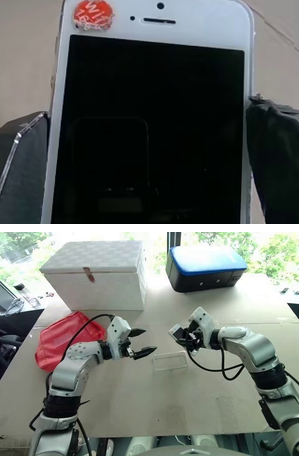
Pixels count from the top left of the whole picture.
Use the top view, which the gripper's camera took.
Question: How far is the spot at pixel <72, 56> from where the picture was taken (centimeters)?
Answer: 10.2 cm

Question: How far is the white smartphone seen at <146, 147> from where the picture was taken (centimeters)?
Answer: 10.2 cm

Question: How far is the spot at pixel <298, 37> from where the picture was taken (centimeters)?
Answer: 19.1 cm

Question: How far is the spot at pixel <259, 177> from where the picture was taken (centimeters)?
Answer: 9.6 cm

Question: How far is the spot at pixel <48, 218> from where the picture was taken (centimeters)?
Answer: 9.3 cm

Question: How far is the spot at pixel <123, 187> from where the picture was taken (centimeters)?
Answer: 9.9 cm

